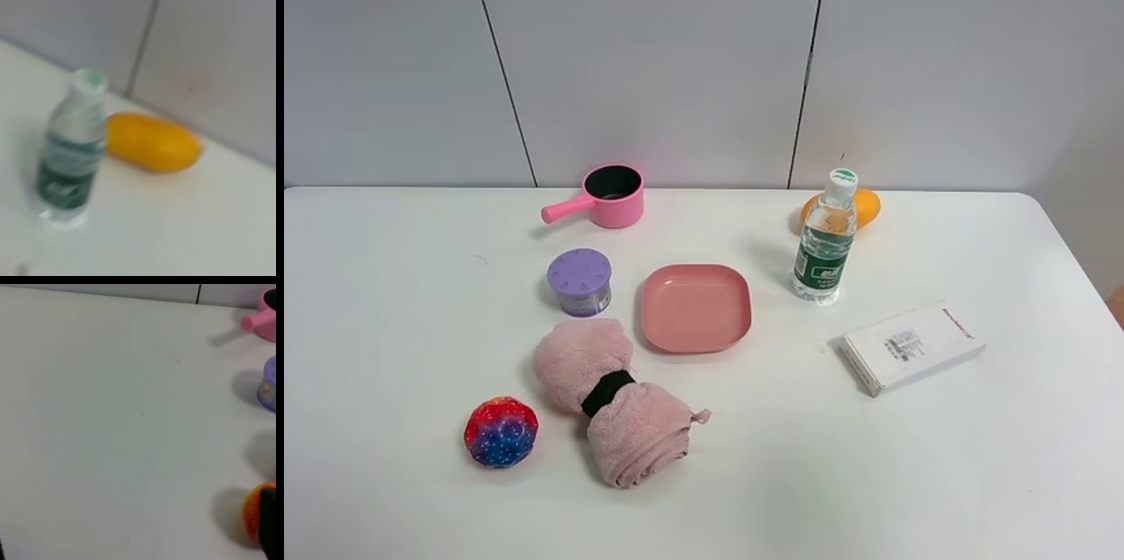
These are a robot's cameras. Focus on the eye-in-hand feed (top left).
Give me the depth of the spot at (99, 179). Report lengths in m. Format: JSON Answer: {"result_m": 0.705}
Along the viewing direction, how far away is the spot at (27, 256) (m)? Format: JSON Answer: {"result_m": 0.609}
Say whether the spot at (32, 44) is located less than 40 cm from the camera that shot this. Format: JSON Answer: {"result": false}
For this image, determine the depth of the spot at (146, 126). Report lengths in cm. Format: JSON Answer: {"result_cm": 70.0}
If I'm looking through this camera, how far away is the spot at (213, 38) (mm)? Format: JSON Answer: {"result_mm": 733}
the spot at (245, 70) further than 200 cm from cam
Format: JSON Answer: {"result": false}
